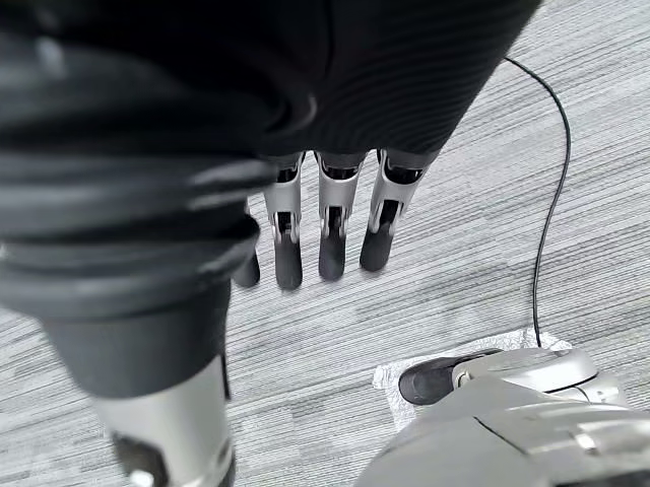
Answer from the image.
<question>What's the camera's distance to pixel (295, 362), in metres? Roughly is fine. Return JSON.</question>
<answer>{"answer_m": 0.60}</answer>
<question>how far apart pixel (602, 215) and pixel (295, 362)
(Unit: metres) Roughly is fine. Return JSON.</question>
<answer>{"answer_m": 0.59}</answer>
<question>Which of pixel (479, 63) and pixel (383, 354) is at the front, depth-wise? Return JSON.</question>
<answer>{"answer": "pixel (479, 63)"}</answer>
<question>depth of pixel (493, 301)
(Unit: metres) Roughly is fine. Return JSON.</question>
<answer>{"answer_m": 0.51}</answer>
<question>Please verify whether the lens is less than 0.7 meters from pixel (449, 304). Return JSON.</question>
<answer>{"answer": true}</answer>
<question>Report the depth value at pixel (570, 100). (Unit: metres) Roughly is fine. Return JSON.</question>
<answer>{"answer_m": 0.53}</answer>
